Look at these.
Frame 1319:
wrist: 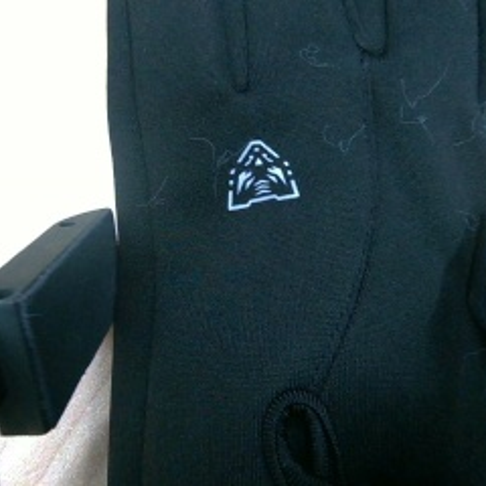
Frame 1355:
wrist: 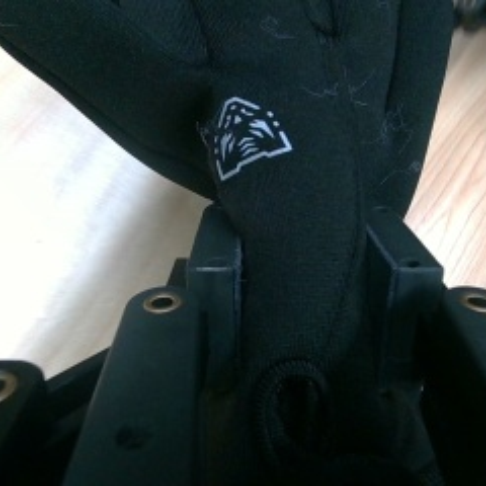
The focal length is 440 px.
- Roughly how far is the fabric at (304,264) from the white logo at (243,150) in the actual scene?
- 27 millimetres
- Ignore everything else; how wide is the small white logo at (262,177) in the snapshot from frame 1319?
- 14 millimetres
